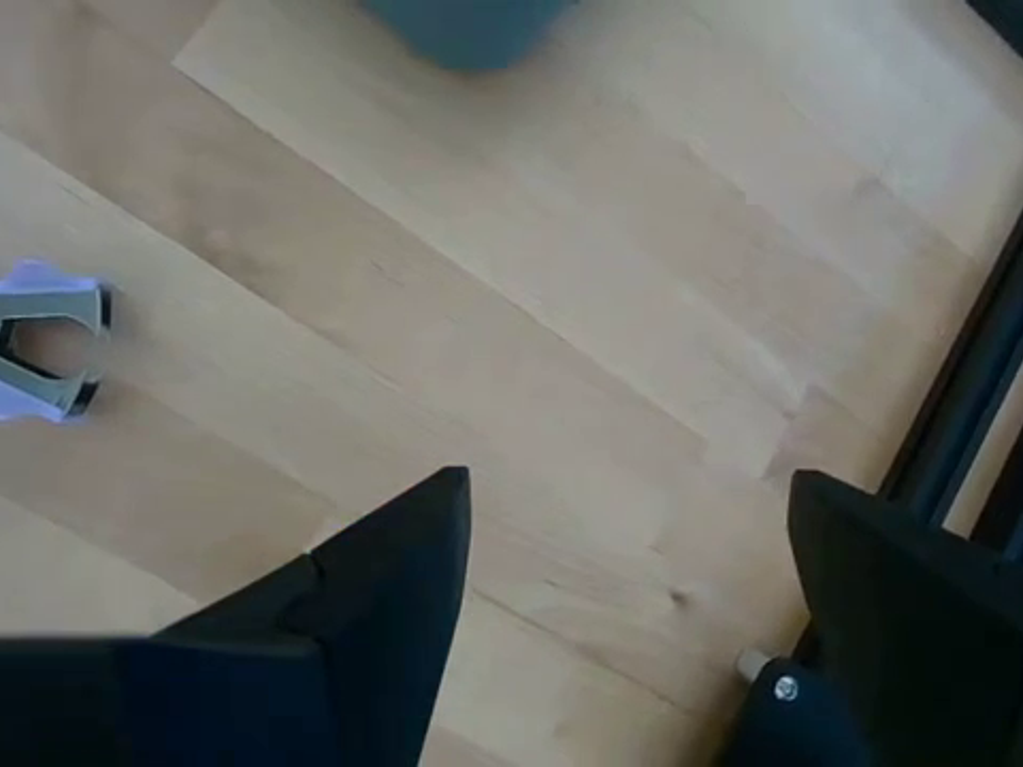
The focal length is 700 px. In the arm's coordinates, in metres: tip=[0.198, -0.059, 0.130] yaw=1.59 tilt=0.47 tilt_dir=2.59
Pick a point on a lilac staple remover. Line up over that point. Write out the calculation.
Lilac staple remover: pixel (3, 354)
Going straight down, the gripper lands at: (493, 443)
Offset right in the image ≈ -0.146 m
Offset up in the image ≈ 0.028 m
Image right, in the arm's axes = (cos(yaw), sin(yaw)) = (cos(1.59), sin(1.59)) = (-0.019, 1.000)
Image up, in the arm's axes = (-sin(yaw), cos(yaw)) = (-1.000, -0.019)
Move = offset right · image right + offset up · image up = -0.146 · (-0.019, 1.000) + 0.028 · (-1.000, -0.019) = (-0.025, -0.147) m
Target = tip + move = (0.198, -0.059) + (-0.025, -0.147) = (0.173, -0.206) m
Distance to move = √((-0.025)² + (-0.147)²) = 0.149 m
Already lined up (within 0.02 m)? 0.149 ≥ 0.02, so no
